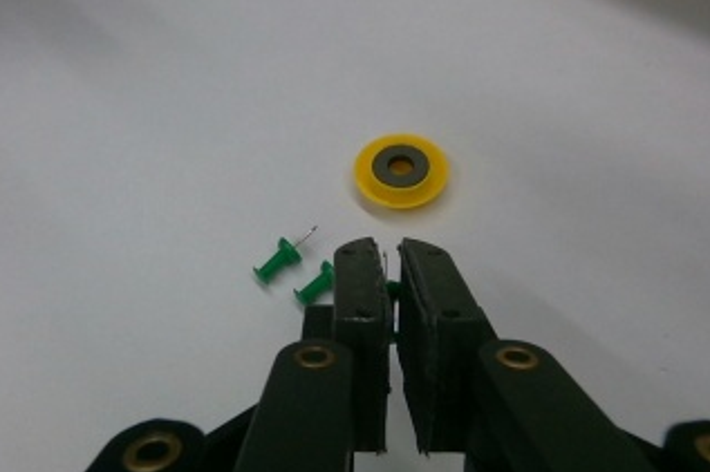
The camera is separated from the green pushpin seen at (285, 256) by 14.1 centimetres.
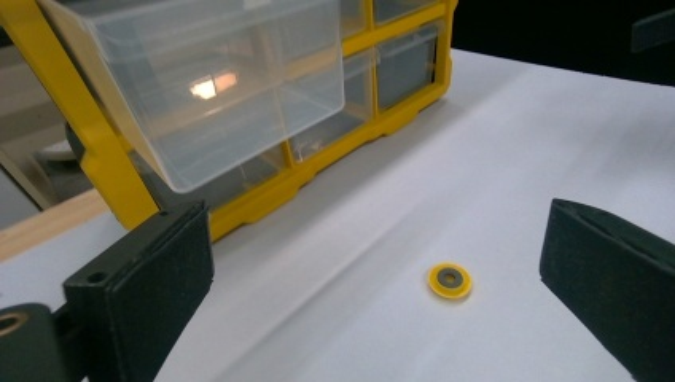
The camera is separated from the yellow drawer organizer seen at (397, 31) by 35.1 centimetres.
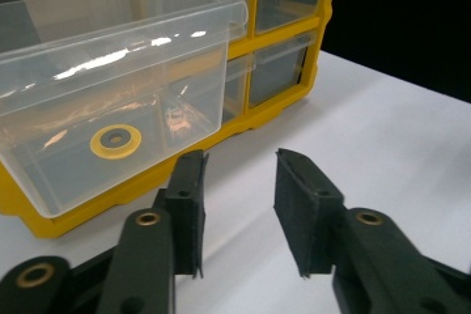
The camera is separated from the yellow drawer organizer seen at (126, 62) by 10.9 centimetres.
